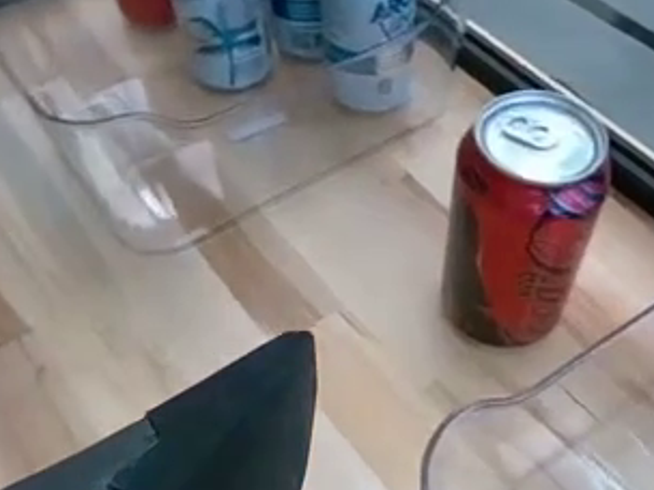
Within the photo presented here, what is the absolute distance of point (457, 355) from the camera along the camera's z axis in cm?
35.1

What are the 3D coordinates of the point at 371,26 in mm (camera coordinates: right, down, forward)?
(27, -127, 406)

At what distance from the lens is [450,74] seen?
18.24 inches

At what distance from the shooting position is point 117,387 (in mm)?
355

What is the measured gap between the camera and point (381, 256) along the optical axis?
394mm

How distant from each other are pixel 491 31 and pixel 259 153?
167.0cm

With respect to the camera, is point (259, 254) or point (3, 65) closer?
point (259, 254)

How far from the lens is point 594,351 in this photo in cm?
34.6

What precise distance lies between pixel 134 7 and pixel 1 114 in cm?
11.7

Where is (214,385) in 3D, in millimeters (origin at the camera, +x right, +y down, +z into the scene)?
(-13, 17, 87)

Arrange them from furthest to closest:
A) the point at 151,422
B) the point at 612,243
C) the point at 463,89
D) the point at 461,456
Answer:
the point at 463,89
the point at 612,243
the point at 461,456
the point at 151,422

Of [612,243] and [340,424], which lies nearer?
[340,424]

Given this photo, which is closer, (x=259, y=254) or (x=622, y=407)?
(x=622, y=407)

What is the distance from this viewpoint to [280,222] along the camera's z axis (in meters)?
0.415

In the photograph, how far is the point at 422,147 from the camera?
1.464ft

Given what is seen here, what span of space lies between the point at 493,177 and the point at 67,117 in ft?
1.039

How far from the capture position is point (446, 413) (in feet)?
1.092

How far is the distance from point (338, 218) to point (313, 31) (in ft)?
0.457

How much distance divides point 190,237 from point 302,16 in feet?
0.541

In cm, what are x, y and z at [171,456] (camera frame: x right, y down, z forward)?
(-1.4, 2.0, 6.9)

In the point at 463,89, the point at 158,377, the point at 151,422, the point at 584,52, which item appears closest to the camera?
the point at 151,422

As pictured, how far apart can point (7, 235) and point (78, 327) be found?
83 mm

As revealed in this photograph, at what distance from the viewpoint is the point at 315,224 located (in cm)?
41.2
